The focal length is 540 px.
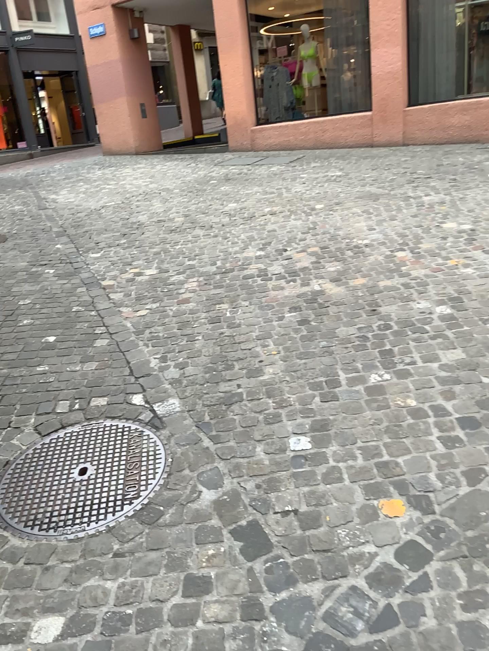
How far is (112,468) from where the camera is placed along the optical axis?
2.24 meters

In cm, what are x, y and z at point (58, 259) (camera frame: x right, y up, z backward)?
(-168, 54, -492)

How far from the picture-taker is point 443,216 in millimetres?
4832

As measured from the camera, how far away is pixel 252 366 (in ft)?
9.38

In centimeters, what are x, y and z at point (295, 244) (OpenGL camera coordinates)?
(45, 64, -462)

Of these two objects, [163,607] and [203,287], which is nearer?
[163,607]

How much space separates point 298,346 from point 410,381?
67cm

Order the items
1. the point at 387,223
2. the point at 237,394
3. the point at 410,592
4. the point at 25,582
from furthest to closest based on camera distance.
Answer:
the point at 387,223 > the point at 237,394 > the point at 25,582 > the point at 410,592

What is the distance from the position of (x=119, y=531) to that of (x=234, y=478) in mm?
470

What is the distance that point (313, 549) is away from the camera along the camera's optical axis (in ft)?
5.83

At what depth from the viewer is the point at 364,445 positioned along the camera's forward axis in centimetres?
220

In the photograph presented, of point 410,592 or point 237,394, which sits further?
point 237,394

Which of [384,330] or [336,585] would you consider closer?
[336,585]

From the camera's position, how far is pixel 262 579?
1.70 meters

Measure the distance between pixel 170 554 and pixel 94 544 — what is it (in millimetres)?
283

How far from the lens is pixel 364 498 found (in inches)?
76.5

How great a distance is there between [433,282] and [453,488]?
191cm

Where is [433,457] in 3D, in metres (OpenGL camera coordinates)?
(0.73, -0.54, -2.07)

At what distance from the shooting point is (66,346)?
3.32 metres

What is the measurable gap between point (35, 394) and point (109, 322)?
85 cm

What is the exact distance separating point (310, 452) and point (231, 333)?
1.19m

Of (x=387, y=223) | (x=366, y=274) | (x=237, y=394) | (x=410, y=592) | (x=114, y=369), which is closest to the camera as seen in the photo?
(x=410, y=592)

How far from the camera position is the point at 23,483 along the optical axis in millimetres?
2213
